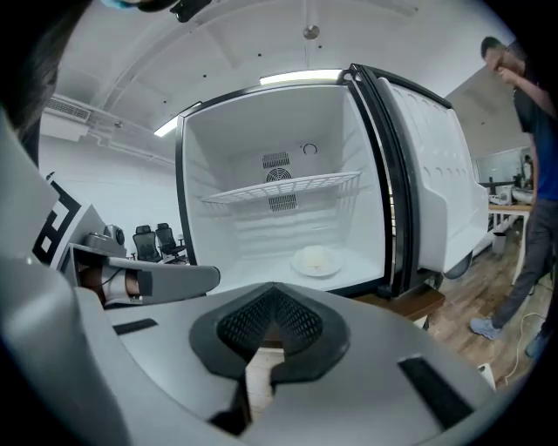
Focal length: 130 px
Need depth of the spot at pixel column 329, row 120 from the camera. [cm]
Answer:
roughly 30.0 cm
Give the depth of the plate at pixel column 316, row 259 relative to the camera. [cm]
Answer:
roughly 31.9 cm
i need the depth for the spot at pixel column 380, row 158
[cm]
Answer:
roughly 19.7 cm
